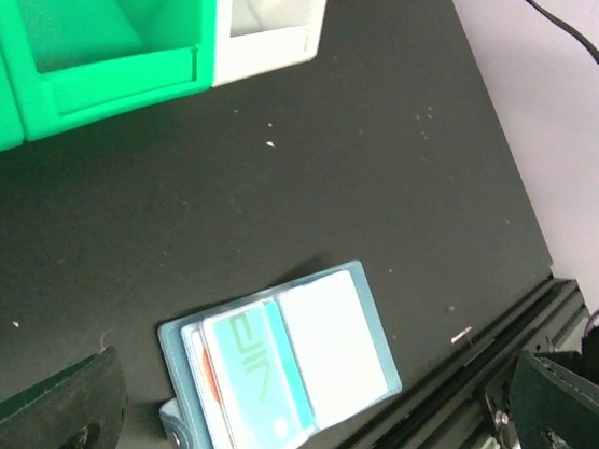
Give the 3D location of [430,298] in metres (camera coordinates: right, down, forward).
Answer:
(0.132, 0.075, 0.421)

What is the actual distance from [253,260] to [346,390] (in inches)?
4.46

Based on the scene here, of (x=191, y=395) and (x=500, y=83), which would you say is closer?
(x=191, y=395)

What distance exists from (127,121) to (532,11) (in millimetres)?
713

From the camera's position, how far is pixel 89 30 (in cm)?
27.1

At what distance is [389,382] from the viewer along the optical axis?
0.310 meters

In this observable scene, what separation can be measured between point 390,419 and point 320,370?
0.104 metres

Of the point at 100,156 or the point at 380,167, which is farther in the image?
the point at 380,167

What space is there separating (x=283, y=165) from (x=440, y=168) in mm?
246

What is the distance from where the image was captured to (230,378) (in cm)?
24.5

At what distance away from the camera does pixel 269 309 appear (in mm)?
280

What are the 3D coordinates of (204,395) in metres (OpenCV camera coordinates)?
(-0.054, 0.097, 0.238)

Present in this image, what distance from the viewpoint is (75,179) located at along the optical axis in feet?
0.790

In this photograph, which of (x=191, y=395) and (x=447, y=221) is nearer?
(x=191, y=395)

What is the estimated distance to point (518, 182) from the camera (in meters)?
0.661

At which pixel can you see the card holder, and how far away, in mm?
(337,347), 303 mm

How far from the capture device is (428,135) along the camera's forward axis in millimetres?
514

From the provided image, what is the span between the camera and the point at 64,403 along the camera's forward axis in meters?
0.074
